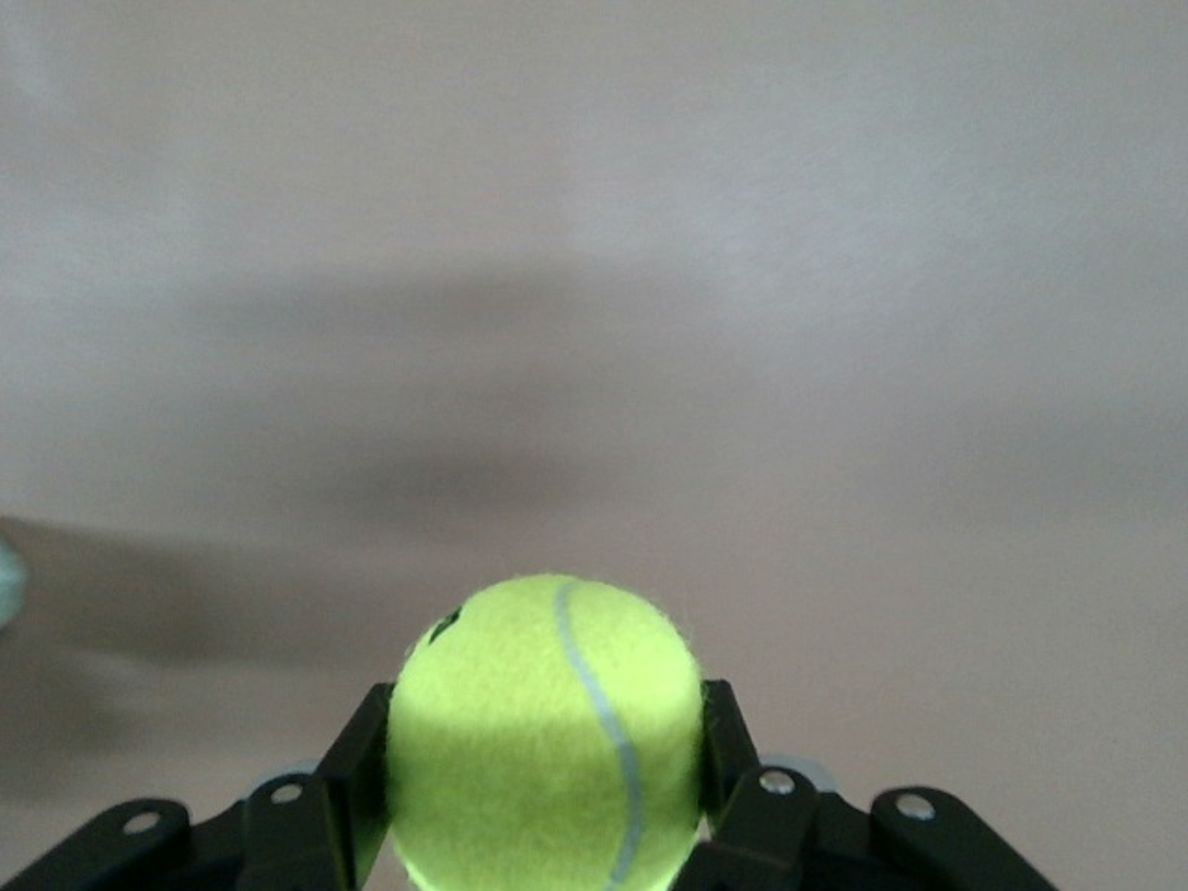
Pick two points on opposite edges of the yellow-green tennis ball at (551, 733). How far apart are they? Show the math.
Physical size ≈ 5.8 cm
Opposite edges: (388, 733), (700, 733)
Size in pixels = 700 - 388 = 312 px
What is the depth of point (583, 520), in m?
0.417
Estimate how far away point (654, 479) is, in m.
0.409
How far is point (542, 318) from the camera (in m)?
0.388
